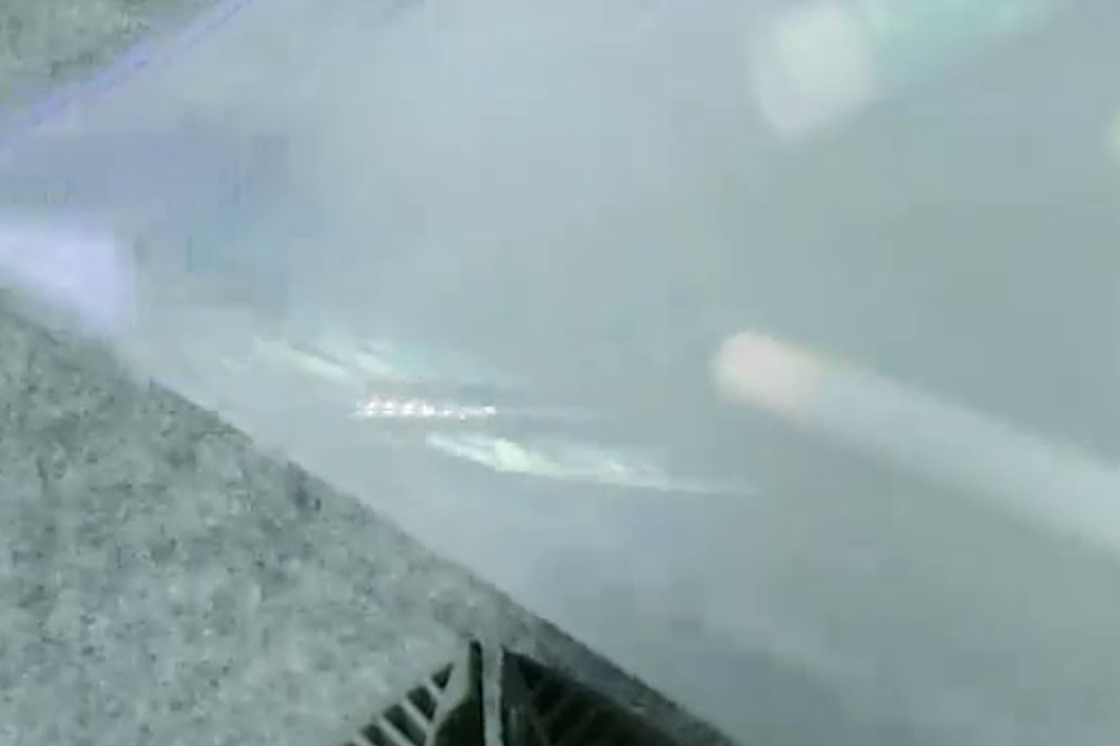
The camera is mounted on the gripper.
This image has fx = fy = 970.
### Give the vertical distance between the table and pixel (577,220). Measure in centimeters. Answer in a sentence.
Pixel (577,220) is 0 cm above the table.

